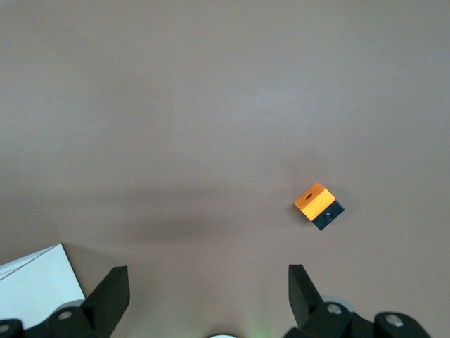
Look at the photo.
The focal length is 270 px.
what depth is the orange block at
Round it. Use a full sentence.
Judging by eye, the orange block is 0.59 metres from the camera.

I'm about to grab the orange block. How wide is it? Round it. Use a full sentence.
The orange block is approximately 0.07 metres in width.

